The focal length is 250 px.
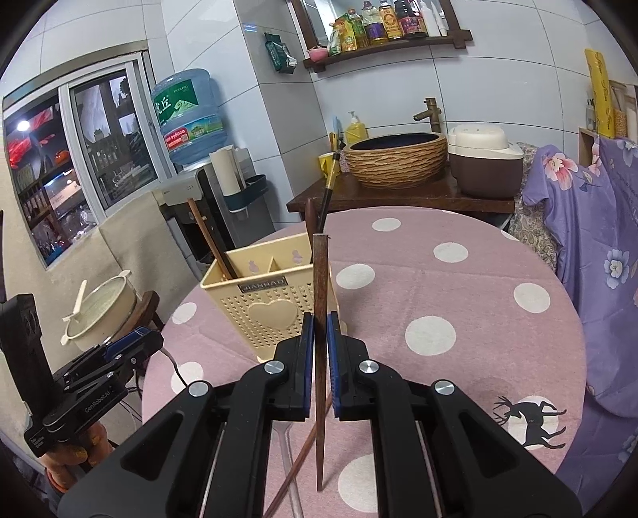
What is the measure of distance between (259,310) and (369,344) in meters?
0.153

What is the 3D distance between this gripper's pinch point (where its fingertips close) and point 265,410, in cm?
7.4

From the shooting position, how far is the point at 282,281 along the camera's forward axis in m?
0.238

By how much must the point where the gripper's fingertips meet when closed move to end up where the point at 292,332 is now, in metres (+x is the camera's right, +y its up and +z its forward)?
(-0.034, -0.055, 0.157)

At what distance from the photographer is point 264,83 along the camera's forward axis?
74.1 centimetres

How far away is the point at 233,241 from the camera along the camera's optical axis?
0.917 meters

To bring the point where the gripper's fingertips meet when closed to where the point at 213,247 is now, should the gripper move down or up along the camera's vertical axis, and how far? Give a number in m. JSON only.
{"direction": "up", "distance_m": 0.048}

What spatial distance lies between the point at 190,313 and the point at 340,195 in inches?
23.95

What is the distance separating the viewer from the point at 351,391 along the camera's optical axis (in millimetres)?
68

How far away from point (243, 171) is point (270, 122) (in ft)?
0.765

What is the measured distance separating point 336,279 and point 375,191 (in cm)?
45.6

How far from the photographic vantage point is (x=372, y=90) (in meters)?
0.903

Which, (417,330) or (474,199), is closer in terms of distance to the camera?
(417,330)

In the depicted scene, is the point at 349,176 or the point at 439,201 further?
the point at 349,176

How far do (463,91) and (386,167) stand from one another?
57.6cm

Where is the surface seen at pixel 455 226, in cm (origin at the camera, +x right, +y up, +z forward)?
(30.7, 6.9, 49.1)

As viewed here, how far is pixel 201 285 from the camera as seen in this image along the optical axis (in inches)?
9.81

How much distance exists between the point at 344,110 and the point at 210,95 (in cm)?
61.9

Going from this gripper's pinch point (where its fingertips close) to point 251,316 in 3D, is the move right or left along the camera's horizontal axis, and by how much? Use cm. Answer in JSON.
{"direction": "left", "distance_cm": 8.0}

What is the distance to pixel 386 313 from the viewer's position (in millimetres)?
349

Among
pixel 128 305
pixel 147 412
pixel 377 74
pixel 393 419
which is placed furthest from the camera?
pixel 377 74

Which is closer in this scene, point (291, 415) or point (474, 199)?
point (291, 415)

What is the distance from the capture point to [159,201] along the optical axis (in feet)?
2.997

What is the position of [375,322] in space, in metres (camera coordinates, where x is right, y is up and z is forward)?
(0.081, -0.095, 0.341)

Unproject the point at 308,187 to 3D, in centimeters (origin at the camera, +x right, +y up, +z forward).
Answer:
(-5.1, 30.4, 103.4)

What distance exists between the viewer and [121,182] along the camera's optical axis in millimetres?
785

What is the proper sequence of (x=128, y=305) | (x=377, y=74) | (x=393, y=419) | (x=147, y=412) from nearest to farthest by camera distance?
(x=393, y=419) → (x=147, y=412) → (x=128, y=305) → (x=377, y=74)
